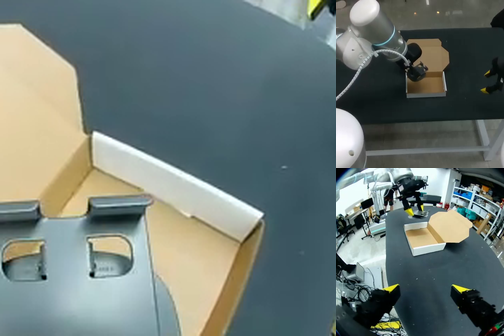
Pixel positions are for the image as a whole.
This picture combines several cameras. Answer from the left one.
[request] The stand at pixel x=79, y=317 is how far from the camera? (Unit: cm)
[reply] 8.8 cm
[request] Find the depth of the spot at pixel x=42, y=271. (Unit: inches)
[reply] 3.7 in
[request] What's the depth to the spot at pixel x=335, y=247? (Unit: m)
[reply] 0.281 m
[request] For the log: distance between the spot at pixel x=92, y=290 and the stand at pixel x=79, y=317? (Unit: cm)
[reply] 0.9 cm
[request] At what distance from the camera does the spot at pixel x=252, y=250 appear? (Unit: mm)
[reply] 224 mm
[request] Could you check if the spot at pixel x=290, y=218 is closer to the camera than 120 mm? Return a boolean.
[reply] false
